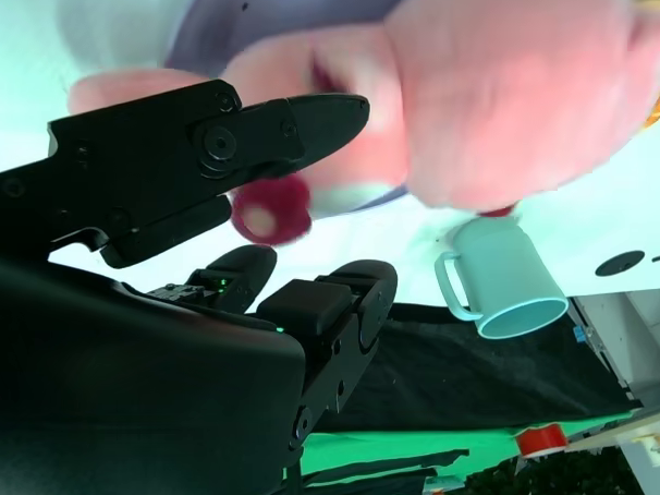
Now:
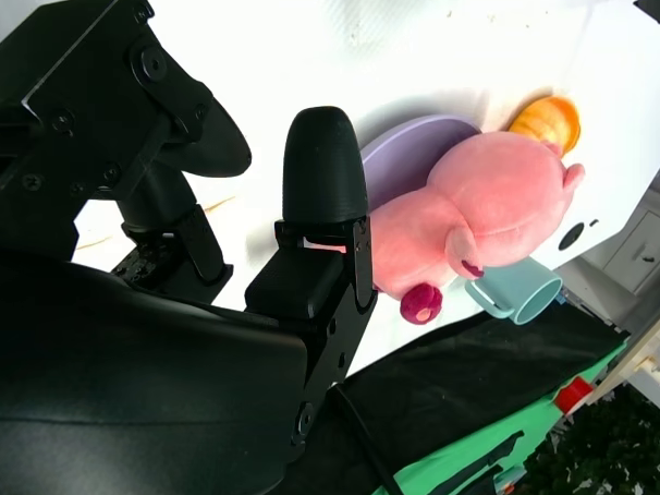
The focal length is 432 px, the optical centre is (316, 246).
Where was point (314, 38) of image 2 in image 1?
out of view
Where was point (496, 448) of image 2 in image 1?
[433, 455]
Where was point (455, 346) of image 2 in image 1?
[434, 335]
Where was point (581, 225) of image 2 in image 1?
[639, 254]
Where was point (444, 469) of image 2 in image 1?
[364, 452]
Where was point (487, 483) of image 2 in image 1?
[416, 480]
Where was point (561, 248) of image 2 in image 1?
[599, 273]
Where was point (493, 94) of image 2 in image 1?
out of view
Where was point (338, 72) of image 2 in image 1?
out of view
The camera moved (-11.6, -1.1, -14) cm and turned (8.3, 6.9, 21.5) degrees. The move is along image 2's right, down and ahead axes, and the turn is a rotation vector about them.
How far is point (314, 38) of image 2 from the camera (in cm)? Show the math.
Same point in image 1: out of view, so can't triangulate
Depth ≈ 27.6 cm
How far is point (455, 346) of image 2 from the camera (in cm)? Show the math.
Same point in image 1: (434, 335)
Lens distortion: small
With the camera's turn undone = (434, 335) rotated by (-8.3, -6.9, -21.5) degrees = (419, 357)
Shift in x = 419 - 455 = -36 px
Pixels from centre = 419 - 316 = 103 px
Depth = (focal length · move right - pixels from centre · move ahead) / shift = (432 · (-11.6) - 103 · (-14)) / (-36) = (-5011.2 - (-1442)) / (-36) = -3569.2 / (-36) = 99.1 cm
